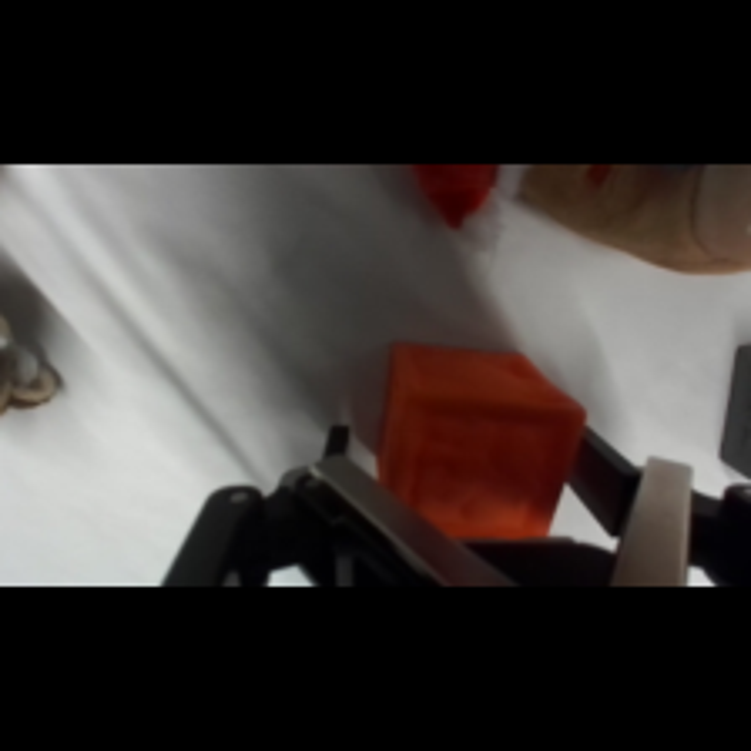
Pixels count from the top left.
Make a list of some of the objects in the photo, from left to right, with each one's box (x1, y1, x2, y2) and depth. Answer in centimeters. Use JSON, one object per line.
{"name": "beige brown figurine", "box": [0, 319, 57, 412], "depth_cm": 15.0}
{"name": "red object", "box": [379, 345, 587, 540], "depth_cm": 12.3}
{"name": "brown object", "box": [523, 164, 751, 275], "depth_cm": 9.5}

